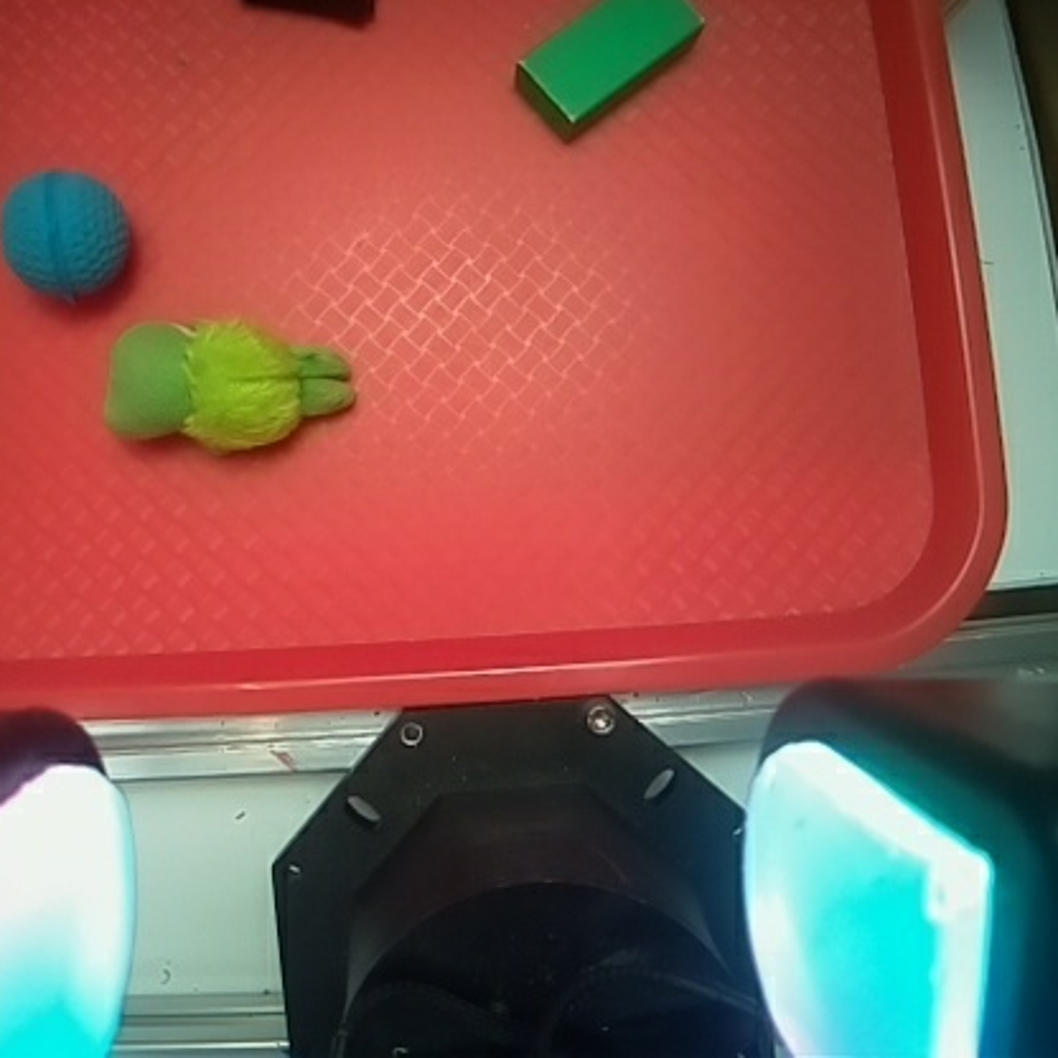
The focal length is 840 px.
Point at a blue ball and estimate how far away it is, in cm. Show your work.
Position in the image: (62, 217)
Edges: (64, 171), (64, 298)
Size in the image = 298 - 171 = 127 px
Physical size ≈ 3.9 cm
Distance = focal length * physical size / size in the image = 840 * 3.9 / 127 = 25.8 cm
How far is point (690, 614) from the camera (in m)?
0.276
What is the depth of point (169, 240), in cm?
29.2
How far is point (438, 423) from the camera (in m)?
0.283
